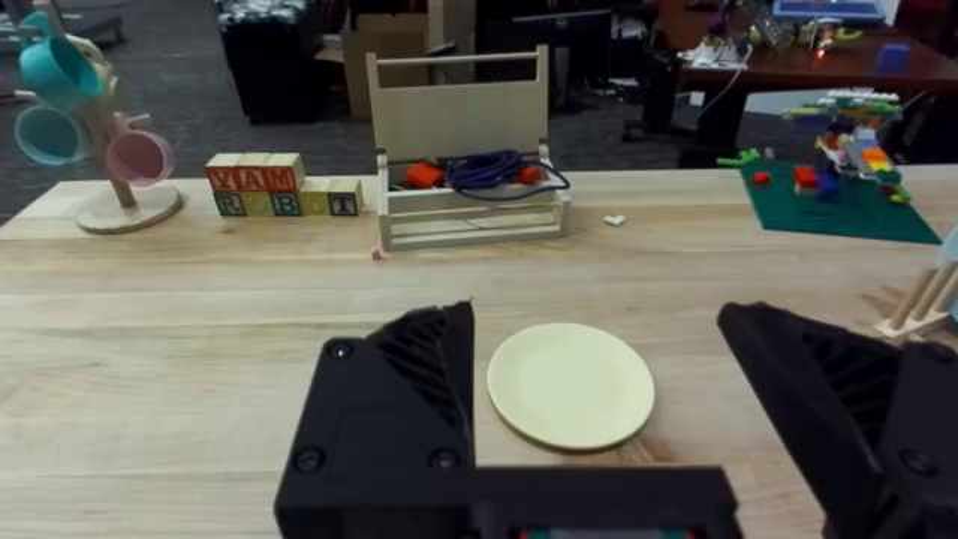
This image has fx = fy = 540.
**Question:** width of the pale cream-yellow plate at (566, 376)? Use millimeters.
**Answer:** 114 mm

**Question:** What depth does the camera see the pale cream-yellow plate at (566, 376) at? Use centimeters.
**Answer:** 39.0 cm

